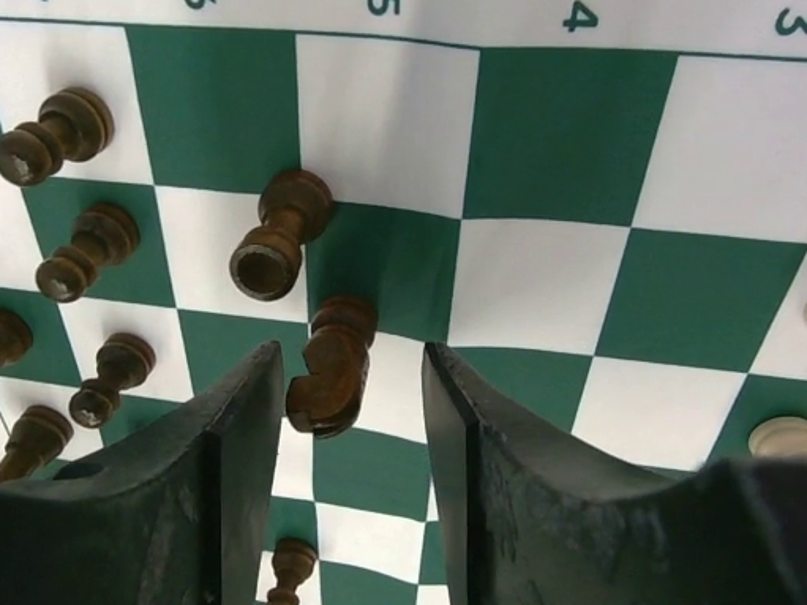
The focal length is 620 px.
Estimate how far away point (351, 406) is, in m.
0.134
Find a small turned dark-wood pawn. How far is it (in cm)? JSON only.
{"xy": [73, 128], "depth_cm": 13.2}
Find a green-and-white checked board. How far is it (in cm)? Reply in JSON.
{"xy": [599, 201], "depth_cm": 13.3}
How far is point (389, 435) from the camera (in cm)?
18.3
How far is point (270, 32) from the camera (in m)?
0.125
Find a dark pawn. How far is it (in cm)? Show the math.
Location: (105, 231)
Edges: (40, 288), (129, 215)
Size in the image = √((129 − 40)² + (288 − 215)²) = 115 px
Actual size ≈ 2.8 cm
Depth = focal length × actual size / size in the image = 620 × 2.8 / 115 = 15.1 cm
